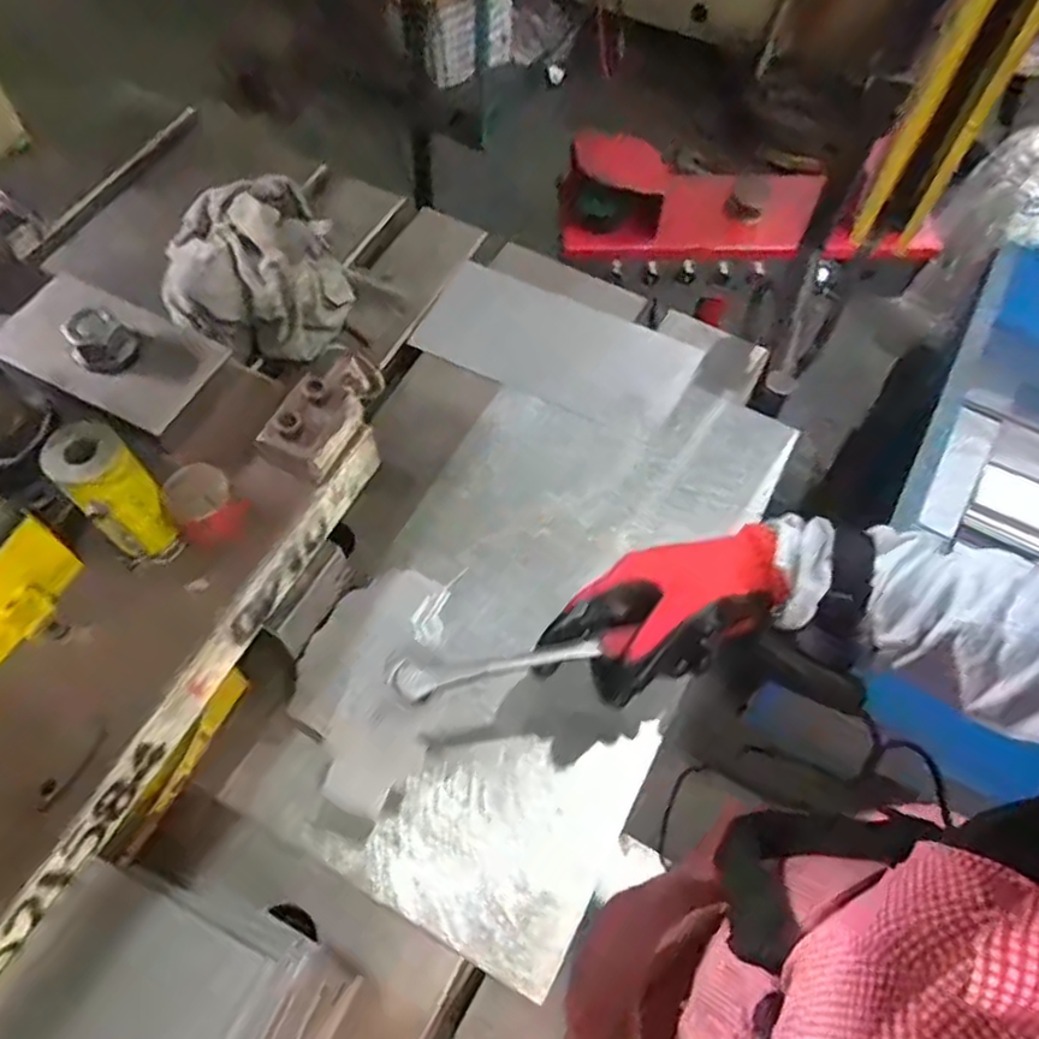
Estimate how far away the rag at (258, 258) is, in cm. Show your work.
Opposite edges: (161, 284), (354, 285)
True size ≈ 18.0 cm
Size in the image = √((354 - 161)² + (285 - 284)²) = 193 px
Focal length ≈ 780 px
Distance from the camera = focal length · true size / size in the image = 780 · 18.0 / 193 = 72.7 cm
